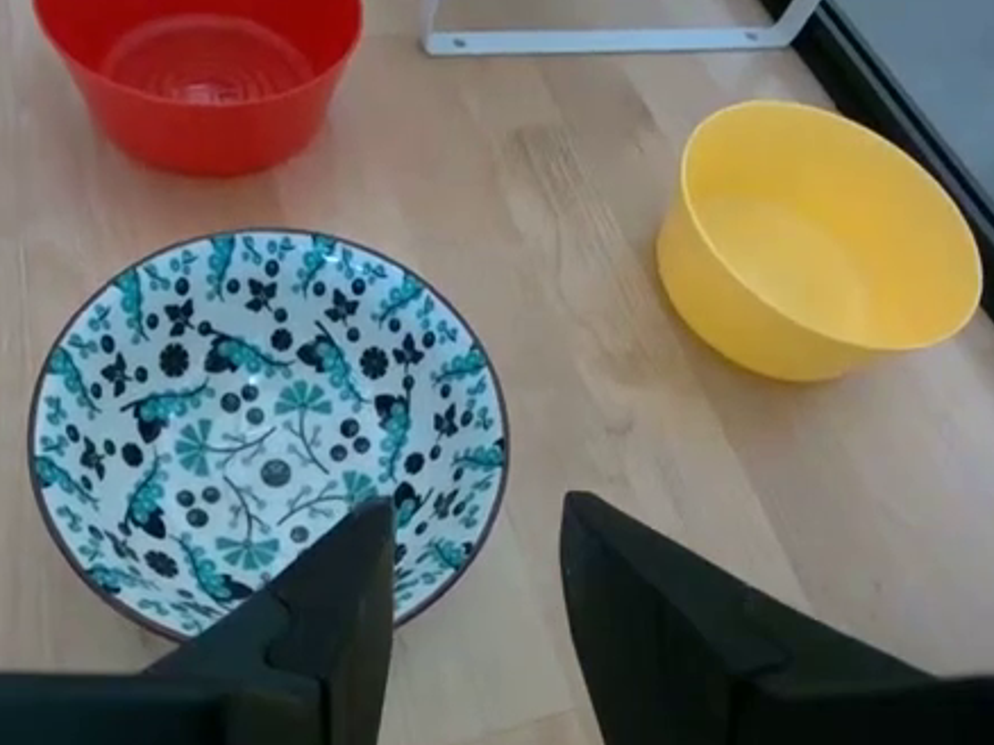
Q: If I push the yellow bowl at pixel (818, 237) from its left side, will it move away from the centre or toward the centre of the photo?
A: Away from the centre.
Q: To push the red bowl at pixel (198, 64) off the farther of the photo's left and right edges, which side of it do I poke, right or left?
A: Left.
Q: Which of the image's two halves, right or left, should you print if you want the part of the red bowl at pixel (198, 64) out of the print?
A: Right.
